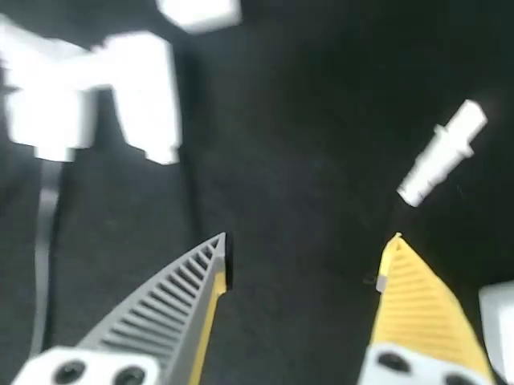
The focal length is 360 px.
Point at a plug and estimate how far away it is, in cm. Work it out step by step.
Location: (442, 153)
Edge pixels: (397, 192), (483, 113)
Apparent span = √((483 − 397)² + (192 − 113)²) = 117 px
True span ≈ 5.5 cm
Depth = focal length × true span ÷ apparent span = 360 × 5.5 ÷ 117 = 16.9 cm
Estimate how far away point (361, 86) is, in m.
0.175
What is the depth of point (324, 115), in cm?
17.9
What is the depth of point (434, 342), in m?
0.081
